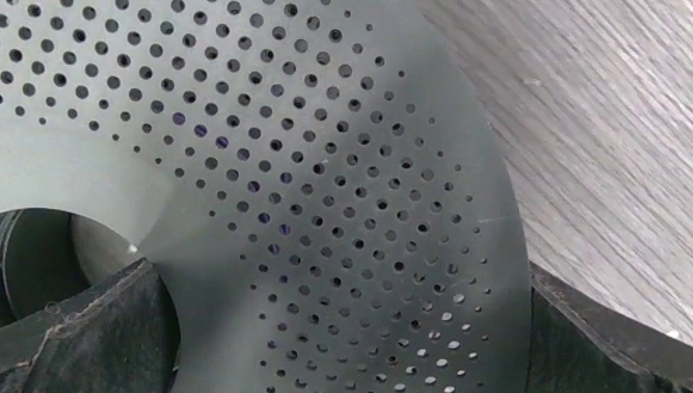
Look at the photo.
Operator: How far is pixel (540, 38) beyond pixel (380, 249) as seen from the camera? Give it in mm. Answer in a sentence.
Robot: The front-to-back separation from pixel (380, 249) back to pixel (540, 38) is 58 mm.
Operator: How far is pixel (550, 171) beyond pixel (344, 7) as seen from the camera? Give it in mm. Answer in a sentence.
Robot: The front-to-back separation from pixel (344, 7) back to pixel (550, 171) is 75 mm.
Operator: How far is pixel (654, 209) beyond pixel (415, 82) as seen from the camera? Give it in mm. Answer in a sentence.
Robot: The front-to-back separation from pixel (415, 82) back to pixel (654, 209) is 74 mm.
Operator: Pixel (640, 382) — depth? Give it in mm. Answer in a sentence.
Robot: The z-distance from the camera to pixel (640, 382) is 78 mm.
